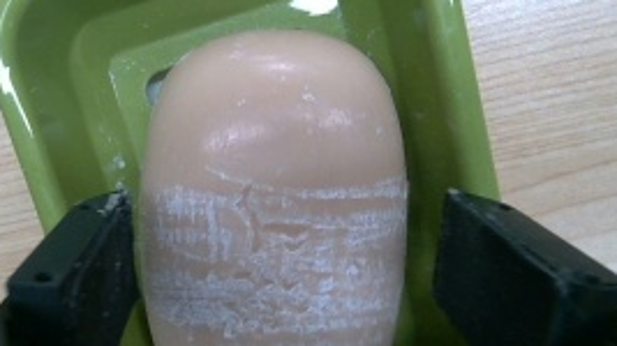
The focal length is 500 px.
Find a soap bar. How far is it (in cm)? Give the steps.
Location: (271, 211)
Edge pixels: (139, 232), (403, 232)
Size in the image = 403 − 139 = 264 px
Physical size ≈ 4.8 cm
Distance from the camera = focal length × physical size / size in the image = 500 × 4.8 / 264 = 9.1 cm
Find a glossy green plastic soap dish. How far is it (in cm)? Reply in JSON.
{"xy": [105, 10], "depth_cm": 11.6}
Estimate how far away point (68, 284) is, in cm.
6.9
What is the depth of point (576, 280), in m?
0.06
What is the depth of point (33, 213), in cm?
14.6
